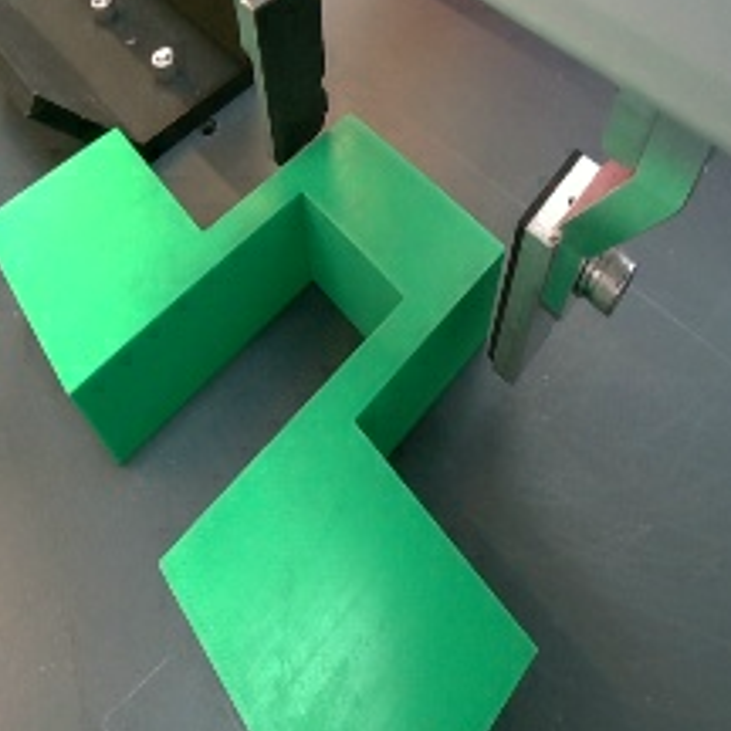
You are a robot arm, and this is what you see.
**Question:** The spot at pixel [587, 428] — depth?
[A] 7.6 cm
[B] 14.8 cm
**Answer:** B

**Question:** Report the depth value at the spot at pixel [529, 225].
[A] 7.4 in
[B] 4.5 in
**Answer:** B

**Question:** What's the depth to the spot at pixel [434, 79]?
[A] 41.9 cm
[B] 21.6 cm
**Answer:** B

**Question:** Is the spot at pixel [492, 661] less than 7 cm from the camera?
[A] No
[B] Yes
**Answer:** A

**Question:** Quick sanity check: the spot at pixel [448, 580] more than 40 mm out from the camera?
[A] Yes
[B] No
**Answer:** A

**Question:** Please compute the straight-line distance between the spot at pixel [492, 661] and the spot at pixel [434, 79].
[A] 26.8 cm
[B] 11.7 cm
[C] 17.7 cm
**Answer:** C

